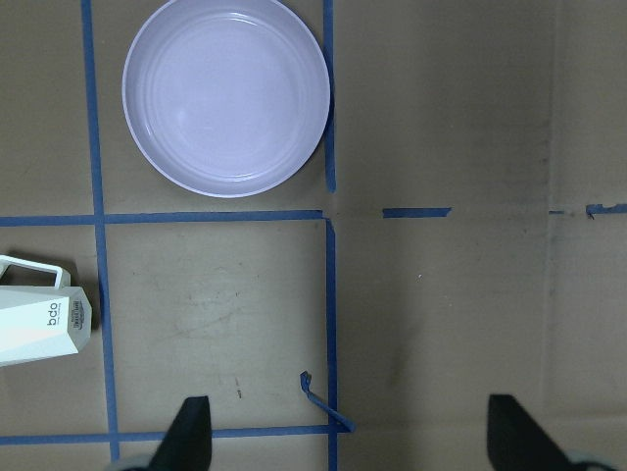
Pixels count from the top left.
Input: Give the fingertip-relative position of the plate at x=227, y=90, gripper frame. [cm]
Output: Left 10.2 centimetres, up 17.3 centimetres, forward 31.8 centimetres
